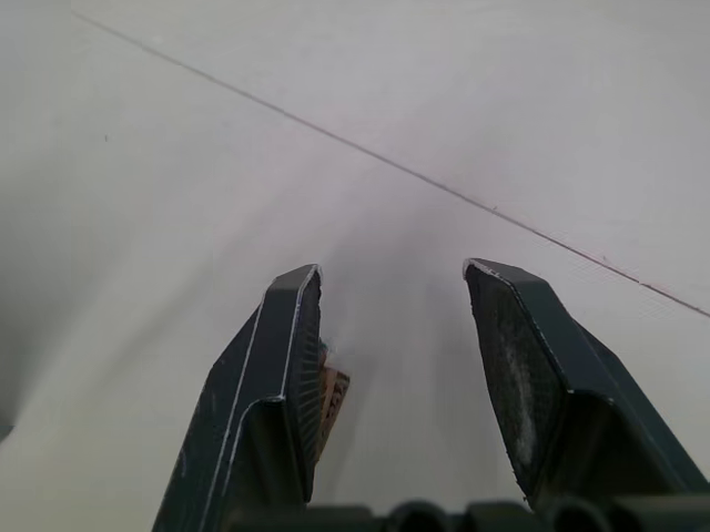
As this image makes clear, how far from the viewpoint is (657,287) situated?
142mm

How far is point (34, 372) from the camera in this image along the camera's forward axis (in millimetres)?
128

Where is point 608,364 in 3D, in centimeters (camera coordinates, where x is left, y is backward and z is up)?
(-3.6, -6.2, -1.4)

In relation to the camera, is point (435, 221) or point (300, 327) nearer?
point (300, 327)

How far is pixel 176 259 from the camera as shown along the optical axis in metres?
0.150

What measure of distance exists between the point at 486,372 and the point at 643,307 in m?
0.083

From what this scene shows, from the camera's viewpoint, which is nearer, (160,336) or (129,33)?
(160,336)

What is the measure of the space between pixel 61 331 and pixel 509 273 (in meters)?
0.133

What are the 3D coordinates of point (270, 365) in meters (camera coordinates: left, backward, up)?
(0.012, -0.063, -0.015)

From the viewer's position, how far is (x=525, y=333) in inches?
2.69

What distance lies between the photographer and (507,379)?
7.5 cm

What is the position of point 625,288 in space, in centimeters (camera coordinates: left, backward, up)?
(-8.7, -14.2, -0.8)

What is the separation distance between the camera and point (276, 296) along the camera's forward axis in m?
0.076

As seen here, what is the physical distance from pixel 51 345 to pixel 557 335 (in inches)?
5.53

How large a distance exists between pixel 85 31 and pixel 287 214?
180 millimetres

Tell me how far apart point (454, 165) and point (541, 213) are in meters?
0.038

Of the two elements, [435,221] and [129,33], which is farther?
[129,33]

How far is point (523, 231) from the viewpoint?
156 mm

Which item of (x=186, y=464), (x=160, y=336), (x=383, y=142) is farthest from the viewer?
(x=383, y=142)

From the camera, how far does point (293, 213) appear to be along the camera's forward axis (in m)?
0.163

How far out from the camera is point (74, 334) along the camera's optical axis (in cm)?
13.5

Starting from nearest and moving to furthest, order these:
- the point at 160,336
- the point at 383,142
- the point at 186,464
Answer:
the point at 186,464
the point at 160,336
the point at 383,142

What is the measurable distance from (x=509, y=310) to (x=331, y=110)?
0.486 ft
